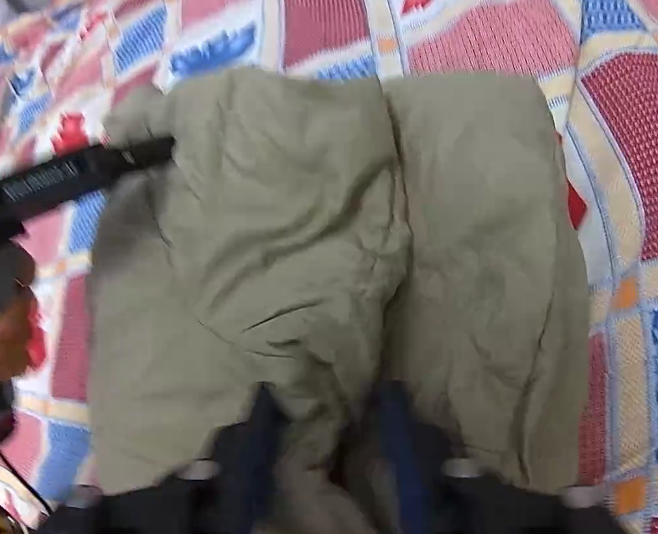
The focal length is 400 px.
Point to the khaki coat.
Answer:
[339,266]

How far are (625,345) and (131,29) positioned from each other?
2.421ft

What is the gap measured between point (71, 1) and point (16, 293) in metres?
0.916

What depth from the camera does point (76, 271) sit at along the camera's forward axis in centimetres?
41.3

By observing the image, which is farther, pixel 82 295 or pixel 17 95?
pixel 17 95

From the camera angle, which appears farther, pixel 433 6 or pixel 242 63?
pixel 242 63

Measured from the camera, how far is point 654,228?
18.3 centimetres

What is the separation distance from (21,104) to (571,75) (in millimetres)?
947

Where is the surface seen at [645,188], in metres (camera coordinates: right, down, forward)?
(0.194, -0.053, 0.186)

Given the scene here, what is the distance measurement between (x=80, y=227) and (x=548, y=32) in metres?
0.530

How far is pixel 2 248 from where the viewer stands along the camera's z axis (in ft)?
0.520

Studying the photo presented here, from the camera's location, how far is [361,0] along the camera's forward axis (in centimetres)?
35.6

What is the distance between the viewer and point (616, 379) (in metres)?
0.177

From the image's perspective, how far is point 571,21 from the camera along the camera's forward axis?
0.227 meters

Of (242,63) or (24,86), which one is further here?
(24,86)

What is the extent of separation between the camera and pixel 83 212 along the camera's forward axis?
0.434 meters

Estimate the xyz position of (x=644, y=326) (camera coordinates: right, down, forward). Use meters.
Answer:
(0.183, 0.031, 0.177)

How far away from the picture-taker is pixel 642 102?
19.4cm
